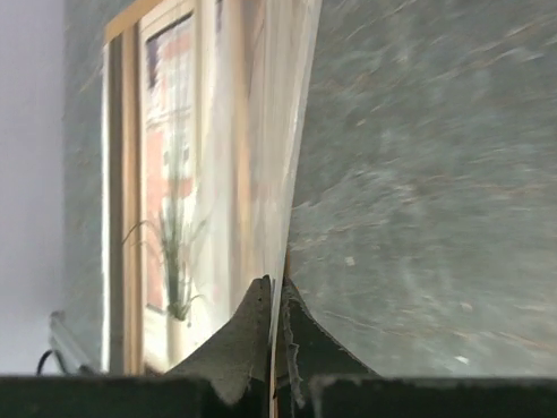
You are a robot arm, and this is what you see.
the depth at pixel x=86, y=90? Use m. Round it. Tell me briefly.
Pixel x=86, y=90 appears at a camera distance of 0.67 metres.
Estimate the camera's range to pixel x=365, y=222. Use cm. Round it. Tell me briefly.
In this image, the depth of pixel x=365, y=222 is roughly 26 centimetres.
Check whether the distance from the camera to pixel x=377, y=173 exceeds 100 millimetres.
Yes.
